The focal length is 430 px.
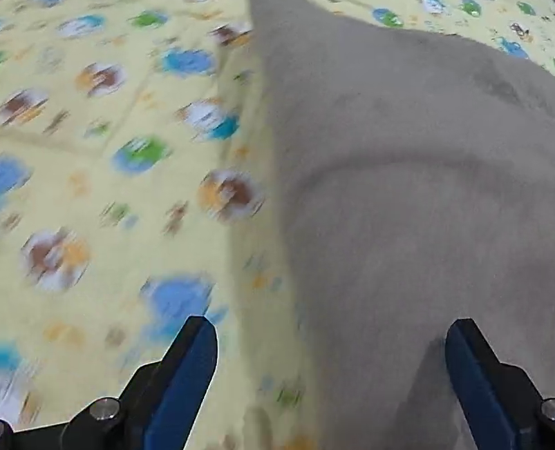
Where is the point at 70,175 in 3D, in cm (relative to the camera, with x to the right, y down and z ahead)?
(-10.5, -2.4, 19.6)

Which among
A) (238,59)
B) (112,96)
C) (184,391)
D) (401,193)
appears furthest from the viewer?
(238,59)

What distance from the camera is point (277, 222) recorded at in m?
0.206

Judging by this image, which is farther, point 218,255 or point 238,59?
point 238,59

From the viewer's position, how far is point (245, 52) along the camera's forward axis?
27.7cm

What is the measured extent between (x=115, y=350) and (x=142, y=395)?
7.9 centimetres

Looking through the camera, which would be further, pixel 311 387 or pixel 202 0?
pixel 202 0

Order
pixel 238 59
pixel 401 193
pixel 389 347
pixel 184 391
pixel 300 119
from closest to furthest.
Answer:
pixel 184 391
pixel 389 347
pixel 401 193
pixel 300 119
pixel 238 59

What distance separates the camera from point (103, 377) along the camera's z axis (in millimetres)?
144

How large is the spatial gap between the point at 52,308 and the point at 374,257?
0.419ft

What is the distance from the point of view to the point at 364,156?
155mm

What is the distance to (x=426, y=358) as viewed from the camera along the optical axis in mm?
121

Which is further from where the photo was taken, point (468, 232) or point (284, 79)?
point (284, 79)

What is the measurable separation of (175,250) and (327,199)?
75mm

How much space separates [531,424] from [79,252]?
0.574ft

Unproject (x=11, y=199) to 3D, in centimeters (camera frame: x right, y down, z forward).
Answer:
(-13.1, -1.1, 18.0)

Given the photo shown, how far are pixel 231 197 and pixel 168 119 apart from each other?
0.207 feet

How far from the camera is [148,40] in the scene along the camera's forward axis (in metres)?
0.265

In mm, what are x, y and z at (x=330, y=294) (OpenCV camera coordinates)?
(17, 22, 134)

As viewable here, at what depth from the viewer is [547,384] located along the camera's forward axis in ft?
0.416

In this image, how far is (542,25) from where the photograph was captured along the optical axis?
380 mm

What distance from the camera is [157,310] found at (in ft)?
0.548

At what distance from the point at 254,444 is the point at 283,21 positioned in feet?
0.664
